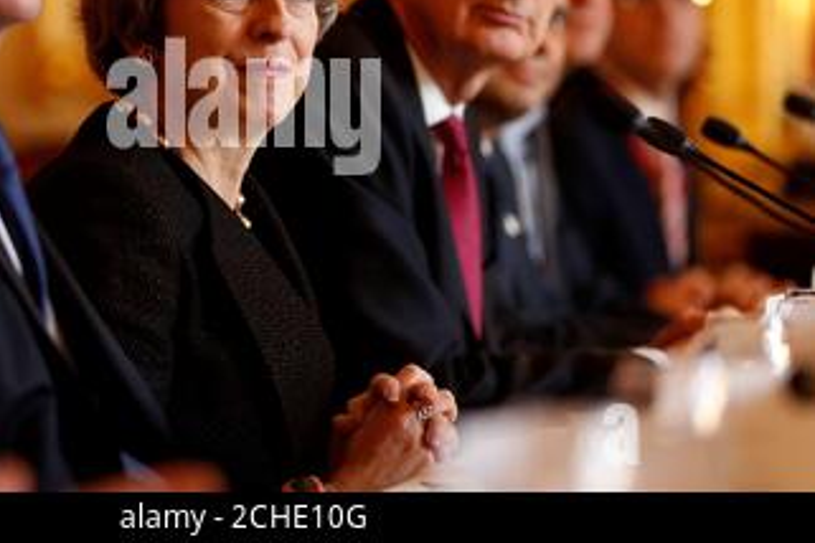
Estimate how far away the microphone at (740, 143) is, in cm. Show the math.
Edges: (701, 125), (789, 169)
Real span across the view: about 11.7 cm
Span in pixels = sqrt((789 - 701)^2 + (169 - 125)^2) = 98 px
Focal length: about 4190 px
Depth = focal length * real span / span in pixels = 4190 * 11.7 / 98 = 500.2 cm
